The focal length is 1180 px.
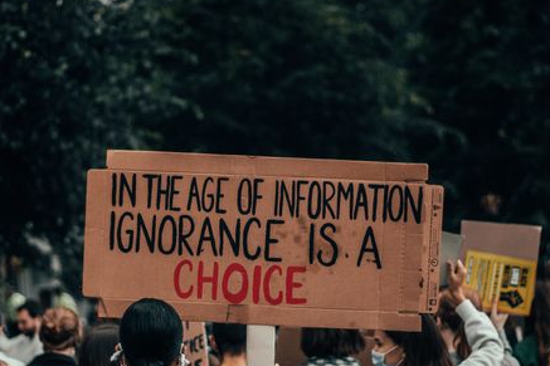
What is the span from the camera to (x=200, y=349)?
669 cm

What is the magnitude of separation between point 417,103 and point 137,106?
9127 millimetres

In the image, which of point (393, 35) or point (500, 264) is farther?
point (393, 35)

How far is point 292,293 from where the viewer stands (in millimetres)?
4595

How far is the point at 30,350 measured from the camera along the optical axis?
1215 centimetres

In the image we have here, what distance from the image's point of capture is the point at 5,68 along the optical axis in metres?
13.5

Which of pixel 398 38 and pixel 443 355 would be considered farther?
pixel 398 38

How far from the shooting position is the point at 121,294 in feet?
15.2

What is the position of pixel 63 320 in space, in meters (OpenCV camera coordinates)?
(-1.34, 0.87, 7.44)

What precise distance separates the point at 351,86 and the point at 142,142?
6964mm

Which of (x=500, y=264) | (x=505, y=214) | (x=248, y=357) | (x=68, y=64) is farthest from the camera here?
(x=505, y=214)

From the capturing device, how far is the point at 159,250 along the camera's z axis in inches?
184

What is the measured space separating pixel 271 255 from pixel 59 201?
10356mm

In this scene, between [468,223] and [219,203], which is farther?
[468,223]

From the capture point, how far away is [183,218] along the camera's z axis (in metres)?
4.70

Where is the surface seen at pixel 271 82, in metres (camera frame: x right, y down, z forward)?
(-0.07, -1.99, 23.35)

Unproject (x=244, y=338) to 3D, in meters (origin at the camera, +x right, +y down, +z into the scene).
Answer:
(-0.14, 0.71, 5.31)

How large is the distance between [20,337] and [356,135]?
39.0 ft

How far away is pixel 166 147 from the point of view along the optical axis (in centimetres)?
2366

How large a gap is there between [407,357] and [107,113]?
32.9ft

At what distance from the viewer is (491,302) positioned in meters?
8.03

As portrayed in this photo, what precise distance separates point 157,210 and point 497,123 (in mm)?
20181

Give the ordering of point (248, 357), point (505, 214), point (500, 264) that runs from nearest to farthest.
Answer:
point (248, 357) → point (500, 264) → point (505, 214)
